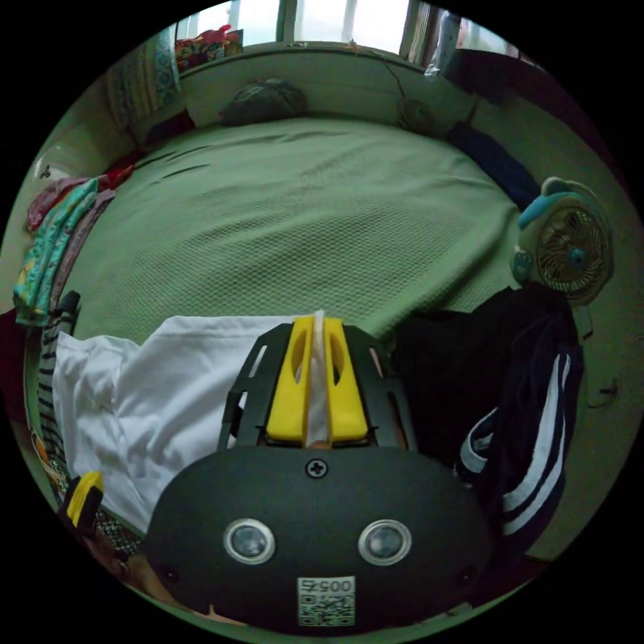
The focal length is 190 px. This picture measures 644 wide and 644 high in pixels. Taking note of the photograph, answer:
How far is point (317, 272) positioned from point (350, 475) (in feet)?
0.792

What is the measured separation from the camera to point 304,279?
24.9 centimetres

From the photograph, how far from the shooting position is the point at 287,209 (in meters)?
0.288

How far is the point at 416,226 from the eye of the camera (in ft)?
0.965

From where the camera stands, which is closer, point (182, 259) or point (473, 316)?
point (473, 316)

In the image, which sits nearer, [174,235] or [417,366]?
[417,366]

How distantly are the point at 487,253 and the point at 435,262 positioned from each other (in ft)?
0.478

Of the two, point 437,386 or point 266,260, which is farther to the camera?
point 266,260

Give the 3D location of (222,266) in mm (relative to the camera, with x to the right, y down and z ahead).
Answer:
(-148, -90, 245)

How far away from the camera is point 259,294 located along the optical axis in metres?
0.237

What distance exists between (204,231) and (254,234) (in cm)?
10.3

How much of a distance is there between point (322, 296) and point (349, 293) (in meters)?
0.036

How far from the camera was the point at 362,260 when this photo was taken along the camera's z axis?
0.861ft

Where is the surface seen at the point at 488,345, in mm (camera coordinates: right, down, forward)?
(128, 14, 113)

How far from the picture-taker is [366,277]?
0.833ft

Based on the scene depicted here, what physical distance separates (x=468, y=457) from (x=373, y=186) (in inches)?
18.33

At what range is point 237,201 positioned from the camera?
0.297m

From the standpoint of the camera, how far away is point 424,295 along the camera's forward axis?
218mm

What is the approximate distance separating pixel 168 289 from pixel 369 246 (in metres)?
0.321

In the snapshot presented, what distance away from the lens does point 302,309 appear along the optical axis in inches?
9.20

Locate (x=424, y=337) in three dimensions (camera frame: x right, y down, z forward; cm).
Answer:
(8.7, 0.8, 14.9)

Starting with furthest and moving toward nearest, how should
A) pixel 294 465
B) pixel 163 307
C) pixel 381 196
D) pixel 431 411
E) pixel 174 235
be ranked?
pixel 381 196
pixel 174 235
pixel 163 307
pixel 431 411
pixel 294 465

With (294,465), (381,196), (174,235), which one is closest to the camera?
(294,465)
